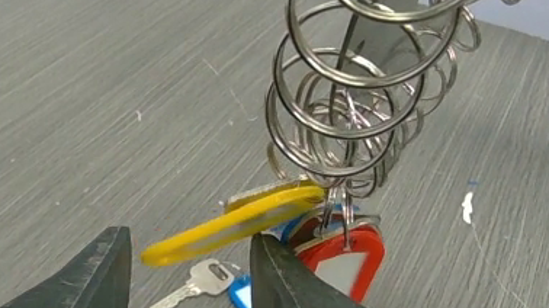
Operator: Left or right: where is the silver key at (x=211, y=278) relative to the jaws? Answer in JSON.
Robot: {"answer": "right"}
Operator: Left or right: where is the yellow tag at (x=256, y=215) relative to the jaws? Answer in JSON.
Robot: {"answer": "right"}
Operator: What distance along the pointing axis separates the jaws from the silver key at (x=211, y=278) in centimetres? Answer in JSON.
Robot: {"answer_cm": 8.4}
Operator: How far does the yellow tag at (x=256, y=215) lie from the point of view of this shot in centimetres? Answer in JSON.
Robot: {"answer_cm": 12.9}
